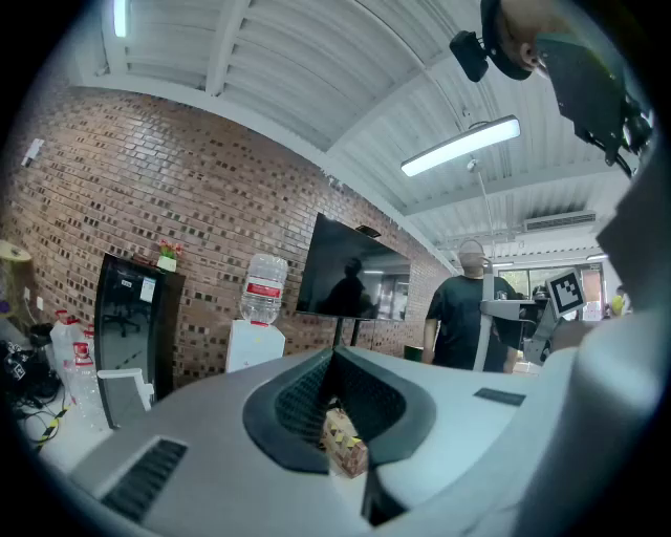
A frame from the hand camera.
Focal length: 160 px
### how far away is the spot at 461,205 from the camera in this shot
About 2.405 meters

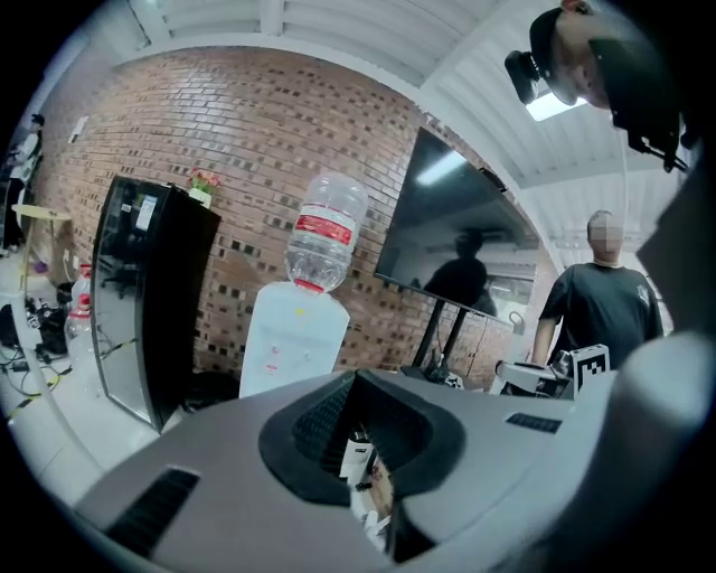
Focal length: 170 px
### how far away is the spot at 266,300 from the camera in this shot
About 0.488 meters

